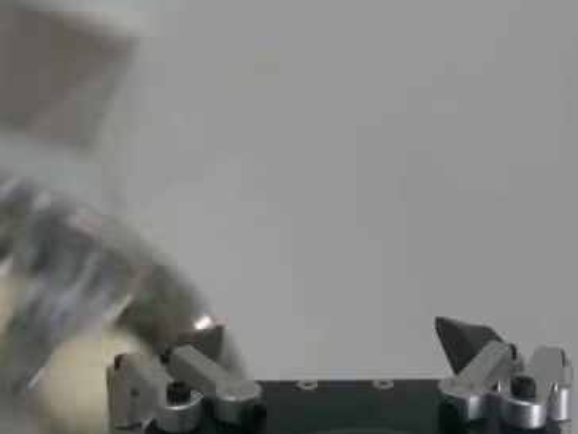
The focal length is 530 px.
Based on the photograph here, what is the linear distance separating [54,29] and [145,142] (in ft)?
1.50

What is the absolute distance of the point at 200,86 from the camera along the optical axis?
75.6cm

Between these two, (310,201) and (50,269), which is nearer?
(50,269)

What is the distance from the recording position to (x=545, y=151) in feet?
1.47

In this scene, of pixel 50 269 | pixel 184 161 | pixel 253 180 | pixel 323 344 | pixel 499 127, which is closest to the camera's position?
pixel 50 269

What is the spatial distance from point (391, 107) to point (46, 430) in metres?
0.42

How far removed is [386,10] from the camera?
0.57 meters

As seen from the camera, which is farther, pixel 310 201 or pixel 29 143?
pixel 29 143

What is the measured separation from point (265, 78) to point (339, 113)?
133mm

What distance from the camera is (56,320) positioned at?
38.1 cm

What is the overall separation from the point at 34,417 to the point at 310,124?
1.355 feet

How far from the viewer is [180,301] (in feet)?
1.29

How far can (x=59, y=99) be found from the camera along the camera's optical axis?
3.343ft

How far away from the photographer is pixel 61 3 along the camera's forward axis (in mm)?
789

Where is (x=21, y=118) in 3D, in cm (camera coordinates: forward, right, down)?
(110.9, -55.5, -20.5)

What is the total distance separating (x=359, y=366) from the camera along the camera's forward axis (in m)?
0.54

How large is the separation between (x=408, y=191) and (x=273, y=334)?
0.23 metres

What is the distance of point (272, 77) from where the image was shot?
0.67 meters

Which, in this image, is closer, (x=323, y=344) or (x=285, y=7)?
(x=323, y=344)

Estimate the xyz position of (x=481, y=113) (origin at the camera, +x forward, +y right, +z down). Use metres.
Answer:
(0.489, 0.183, -0.098)

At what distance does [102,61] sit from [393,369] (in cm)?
74.4

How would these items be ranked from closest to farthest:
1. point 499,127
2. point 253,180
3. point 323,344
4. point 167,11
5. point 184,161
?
point 499,127, point 323,344, point 253,180, point 184,161, point 167,11

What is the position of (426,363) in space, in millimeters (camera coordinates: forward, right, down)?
(496, 130, 138)
